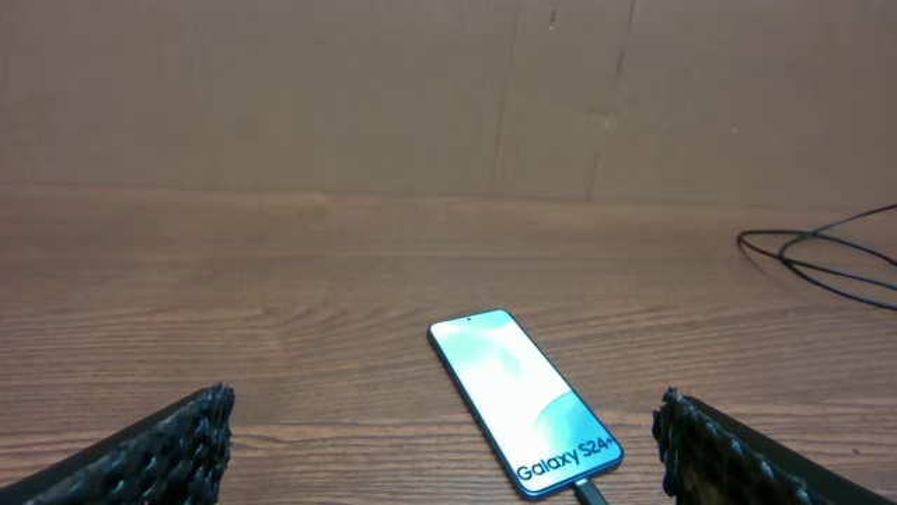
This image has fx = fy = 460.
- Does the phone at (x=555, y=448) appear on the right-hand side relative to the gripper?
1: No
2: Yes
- 2
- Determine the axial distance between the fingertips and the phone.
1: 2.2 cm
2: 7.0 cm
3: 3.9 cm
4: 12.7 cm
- 4
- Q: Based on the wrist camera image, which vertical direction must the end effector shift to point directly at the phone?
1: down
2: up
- 1
